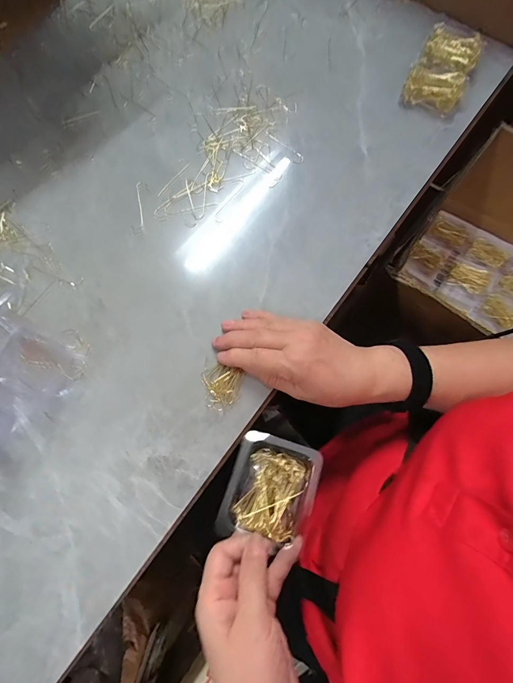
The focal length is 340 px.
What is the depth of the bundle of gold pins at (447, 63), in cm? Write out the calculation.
Endpoints: (459, 30), (425, 108)
Physical size ~ 10.8 cm
Size in the image = sqrt((459 - 425)**2 + (108 - 30)**2) = 85 px
Depth = focal length * physical size / size in the image = 340 * 10.8 / 85 = 43.2 cm
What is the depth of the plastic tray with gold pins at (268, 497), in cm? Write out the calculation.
Endpoints: (259, 431), (223, 538)
Physical size ~ 10.3 cm
Size in the image = sqrt((259 - 223)**2 + (538 - 431)**2) = 113 px
Depth = focal length * physical size / size in the image = 340 * 10.3 / 113 = 31.0 cm
